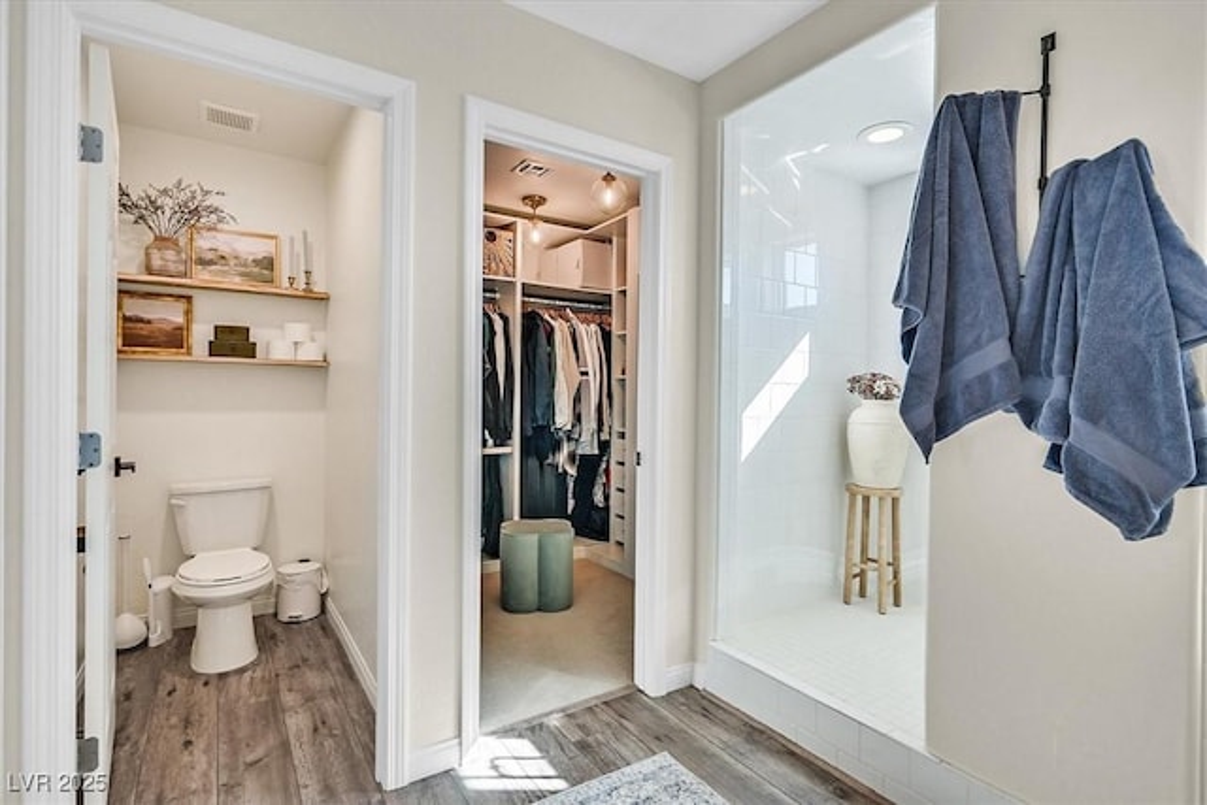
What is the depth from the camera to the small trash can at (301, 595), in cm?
321.5
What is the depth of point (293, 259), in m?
3.39
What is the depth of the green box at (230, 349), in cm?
315.6
